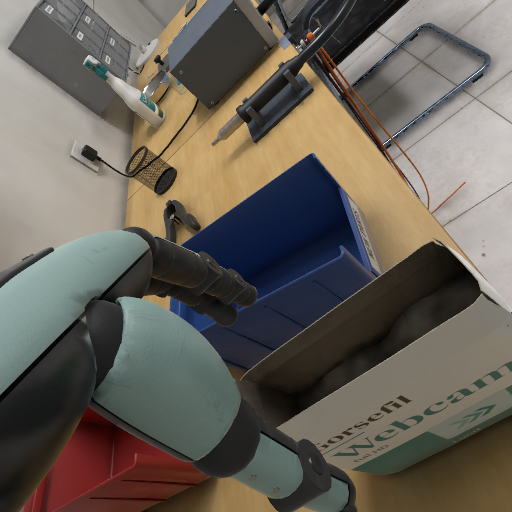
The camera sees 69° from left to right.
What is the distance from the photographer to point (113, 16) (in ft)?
6.91

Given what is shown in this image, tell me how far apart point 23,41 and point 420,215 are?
1256 millimetres

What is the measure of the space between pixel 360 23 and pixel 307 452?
1.44 meters

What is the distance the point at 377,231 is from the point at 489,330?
28.7 centimetres

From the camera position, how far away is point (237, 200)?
70.4 cm

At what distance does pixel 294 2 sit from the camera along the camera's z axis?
2.86 meters

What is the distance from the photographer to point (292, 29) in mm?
1563

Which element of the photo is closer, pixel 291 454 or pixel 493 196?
pixel 291 454

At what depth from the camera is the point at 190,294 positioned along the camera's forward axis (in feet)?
0.56

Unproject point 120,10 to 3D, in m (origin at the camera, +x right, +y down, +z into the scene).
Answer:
(-0.835, -1.513, 2.288)

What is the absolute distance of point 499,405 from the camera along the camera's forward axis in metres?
0.27

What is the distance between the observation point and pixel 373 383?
7.64 inches

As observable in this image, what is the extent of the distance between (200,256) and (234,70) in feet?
2.94

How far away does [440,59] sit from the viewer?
5.153ft

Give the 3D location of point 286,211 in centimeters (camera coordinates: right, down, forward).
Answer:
(3.9, -5.7, 47.3)

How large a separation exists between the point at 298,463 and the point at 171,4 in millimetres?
3498

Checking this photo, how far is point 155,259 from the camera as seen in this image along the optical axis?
12.3cm

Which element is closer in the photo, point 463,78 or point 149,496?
point 149,496

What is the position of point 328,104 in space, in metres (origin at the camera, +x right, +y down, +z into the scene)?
(0.127, -0.265, 0.648)

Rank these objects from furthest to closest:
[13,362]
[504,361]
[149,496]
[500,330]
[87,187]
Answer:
1. [87,187]
2. [149,496]
3. [504,361]
4. [500,330]
5. [13,362]

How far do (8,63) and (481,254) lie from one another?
1490 mm

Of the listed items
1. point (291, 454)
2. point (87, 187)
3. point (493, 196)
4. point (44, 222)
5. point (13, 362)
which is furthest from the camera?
point (493, 196)

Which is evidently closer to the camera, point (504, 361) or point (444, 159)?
point (504, 361)
